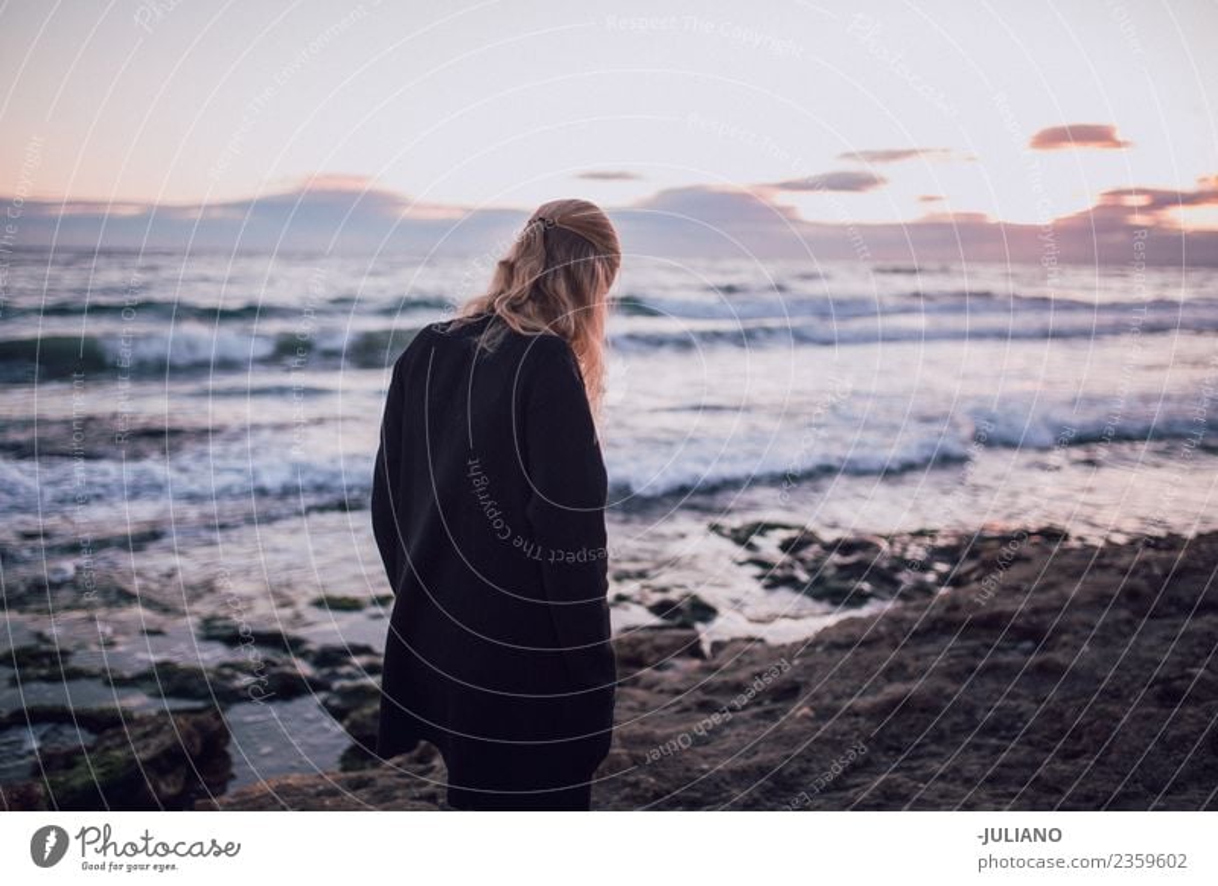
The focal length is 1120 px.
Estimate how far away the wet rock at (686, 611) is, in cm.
546.5
